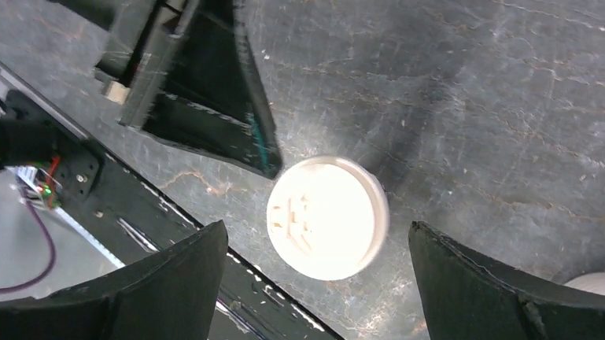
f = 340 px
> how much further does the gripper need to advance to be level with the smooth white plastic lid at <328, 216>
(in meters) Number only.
0.051
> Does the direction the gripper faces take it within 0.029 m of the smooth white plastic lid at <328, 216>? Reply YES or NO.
NO
